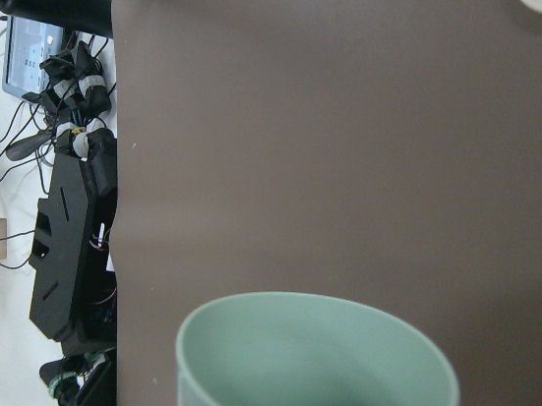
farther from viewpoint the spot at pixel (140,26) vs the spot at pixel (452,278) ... The spot at pixel (140,26).
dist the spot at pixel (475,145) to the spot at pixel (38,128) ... 778 mm.
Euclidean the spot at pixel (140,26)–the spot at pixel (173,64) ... 80 mm.
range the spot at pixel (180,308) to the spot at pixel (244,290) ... 98 mm.
